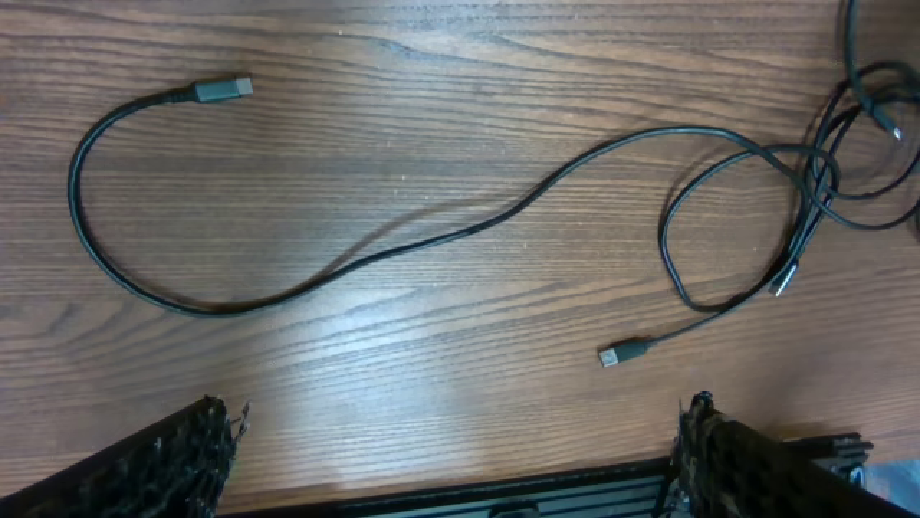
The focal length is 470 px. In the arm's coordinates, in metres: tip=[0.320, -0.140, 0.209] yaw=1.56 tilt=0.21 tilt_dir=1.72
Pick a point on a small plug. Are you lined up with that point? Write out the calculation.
Small plug: pixel (627, 350)
Going straight down, the gripper lands at: (387, 172)
Gap right in the image ~ 0.187 m
Gap up in the image ~ -0.153 m
Image right, in the arm's axes = (cos(yaw), sin(yaw)) = (cos(1.56), sin(1.56)) = (0.011, 1.000)
Image up, in the arm's axes = (-sin(yaw), cos(yaw)) = (-1.000, 0.011)
Move = gap right * image right + gap up * image up = 0.187 * (0.011, 1.000) + (-0.153) * (-1.000, 0.011) = (0.155, 0.185) m
New position = tip + move = (0.320, -0.140) + (0.155, 0.185) = (0.475, 0.045) m
Distance to move = sqrt(0.155**2 + 0.185**2) = 0.241 m
Lined up (within 0.02 m)? 0.241 >= 0.02, so no
